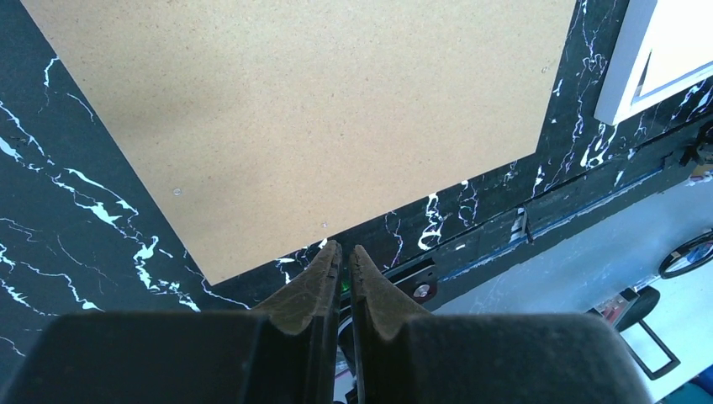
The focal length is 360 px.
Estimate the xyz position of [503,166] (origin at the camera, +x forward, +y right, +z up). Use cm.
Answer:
(33.9, 14.4, 3.7)

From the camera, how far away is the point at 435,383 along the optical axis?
0.030 meters

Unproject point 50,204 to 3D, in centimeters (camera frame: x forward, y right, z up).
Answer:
(19.2, -16.0, 0.0)

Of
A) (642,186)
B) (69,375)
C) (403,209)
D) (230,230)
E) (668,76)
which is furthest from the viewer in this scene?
(642,186)

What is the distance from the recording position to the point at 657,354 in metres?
1.971

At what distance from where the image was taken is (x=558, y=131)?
342mm

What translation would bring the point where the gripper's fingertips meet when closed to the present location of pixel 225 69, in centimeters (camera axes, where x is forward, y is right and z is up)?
(3.5, -6.1, 8.7)

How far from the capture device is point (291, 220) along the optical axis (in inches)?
10.49

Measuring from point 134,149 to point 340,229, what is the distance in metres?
0.156

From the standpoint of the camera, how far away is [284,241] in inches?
10.89

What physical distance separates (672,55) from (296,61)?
14.04 inches

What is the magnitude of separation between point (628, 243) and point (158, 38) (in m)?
0.764

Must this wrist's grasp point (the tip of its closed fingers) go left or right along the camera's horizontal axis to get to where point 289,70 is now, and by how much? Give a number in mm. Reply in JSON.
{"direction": "left", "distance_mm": 31}

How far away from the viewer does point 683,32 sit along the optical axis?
317mm

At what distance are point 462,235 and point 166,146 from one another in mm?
298

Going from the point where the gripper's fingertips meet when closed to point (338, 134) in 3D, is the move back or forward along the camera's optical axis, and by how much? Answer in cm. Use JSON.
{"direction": "forward", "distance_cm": 8.8}

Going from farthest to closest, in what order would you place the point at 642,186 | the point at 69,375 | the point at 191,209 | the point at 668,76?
1. the point at 642,186
2. the point at 668,76
3. the point at 191,209
4. the point at 69,375

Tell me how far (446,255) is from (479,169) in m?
0.117

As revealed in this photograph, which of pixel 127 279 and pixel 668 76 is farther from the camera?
pixel 668 76

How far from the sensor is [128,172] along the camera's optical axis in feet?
0.651

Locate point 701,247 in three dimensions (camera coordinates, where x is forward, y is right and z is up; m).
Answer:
(0.816, 0.800, -0.096)

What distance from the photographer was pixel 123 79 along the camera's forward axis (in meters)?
0.169

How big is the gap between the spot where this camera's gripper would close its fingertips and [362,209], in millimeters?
143

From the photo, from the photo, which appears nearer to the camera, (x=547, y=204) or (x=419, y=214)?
(x=419, y=214)

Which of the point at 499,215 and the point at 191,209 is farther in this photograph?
the point at 499,215

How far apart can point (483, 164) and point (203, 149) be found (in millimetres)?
229

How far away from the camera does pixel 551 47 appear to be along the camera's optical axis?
26.6 centimetres
